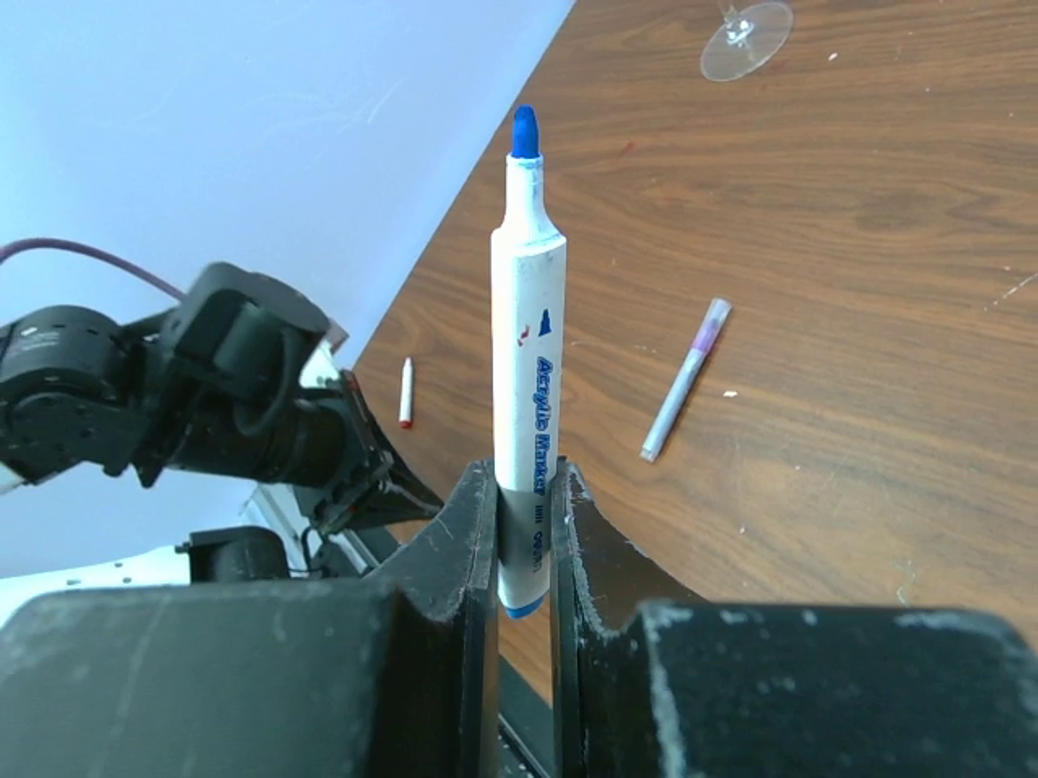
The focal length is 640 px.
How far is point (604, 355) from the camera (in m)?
0.490
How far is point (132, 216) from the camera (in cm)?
59.6
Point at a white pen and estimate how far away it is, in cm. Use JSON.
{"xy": [719, 308], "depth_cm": 42.6}
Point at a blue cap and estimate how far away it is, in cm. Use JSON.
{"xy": [524, 122], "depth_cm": 9.2}
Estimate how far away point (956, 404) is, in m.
0.318
